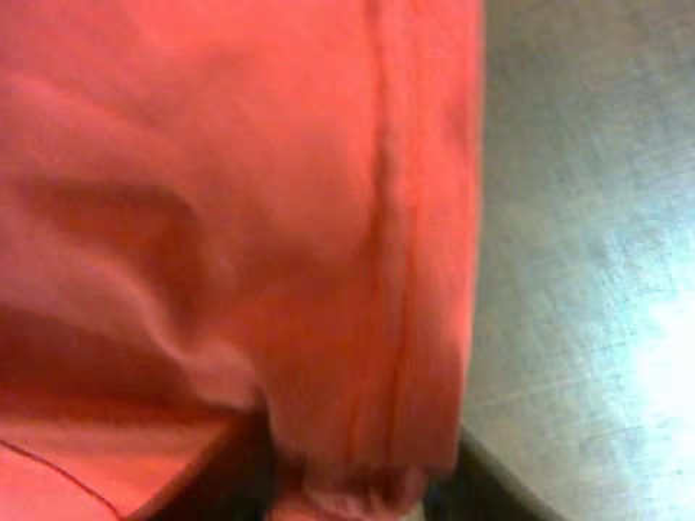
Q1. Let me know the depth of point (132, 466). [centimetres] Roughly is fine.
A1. 10 cm.

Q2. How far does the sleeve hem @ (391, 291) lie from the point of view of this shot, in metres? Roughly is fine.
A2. 0.08 m.

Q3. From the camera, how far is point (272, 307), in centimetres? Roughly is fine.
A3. 9 cm.

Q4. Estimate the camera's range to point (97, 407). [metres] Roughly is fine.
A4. 0.10 m.

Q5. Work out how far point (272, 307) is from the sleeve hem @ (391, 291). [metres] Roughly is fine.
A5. 0.02 m.

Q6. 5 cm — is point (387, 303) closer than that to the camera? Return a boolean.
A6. False

